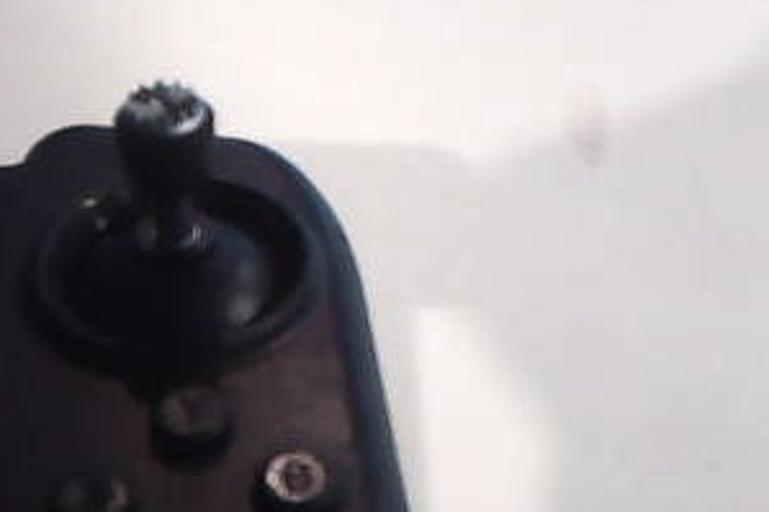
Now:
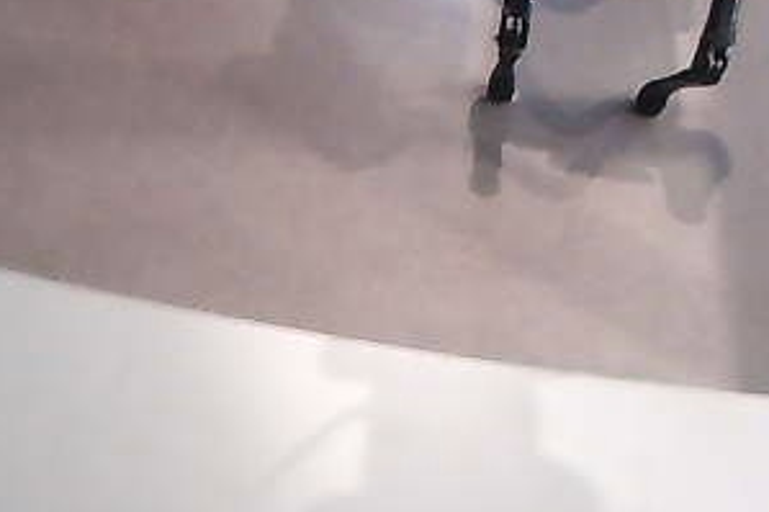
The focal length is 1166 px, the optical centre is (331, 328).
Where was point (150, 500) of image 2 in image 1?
out of view
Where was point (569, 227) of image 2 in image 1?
out of view
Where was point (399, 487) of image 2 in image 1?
out of view
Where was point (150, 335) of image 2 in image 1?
out of view
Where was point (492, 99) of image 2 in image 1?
out of view
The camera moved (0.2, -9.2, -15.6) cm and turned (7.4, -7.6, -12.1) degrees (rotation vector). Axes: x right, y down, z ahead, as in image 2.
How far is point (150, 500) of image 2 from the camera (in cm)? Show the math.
Match in image 1: out of view, so can't triangulate
Depth ≈ 37.7 cm
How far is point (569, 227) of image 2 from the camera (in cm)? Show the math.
Match in image 1: out of view, so can't triangulate
Depth ≈ 156.1 cm
